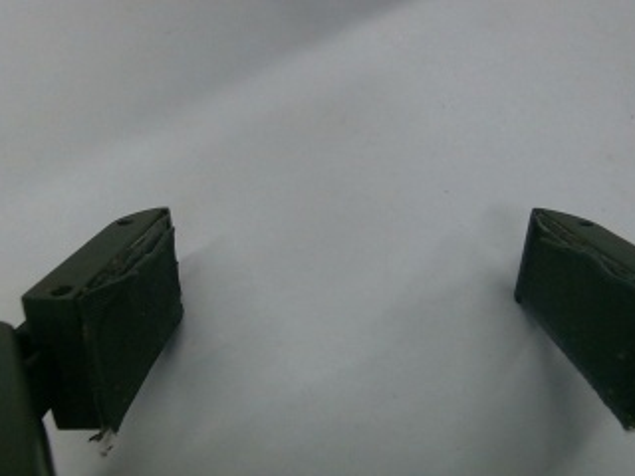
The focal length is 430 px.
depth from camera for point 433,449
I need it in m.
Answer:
0.09 m
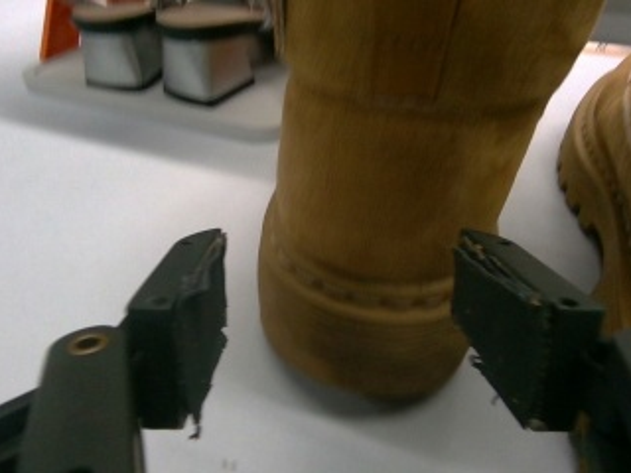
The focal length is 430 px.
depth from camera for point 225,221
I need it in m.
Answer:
0.22 m
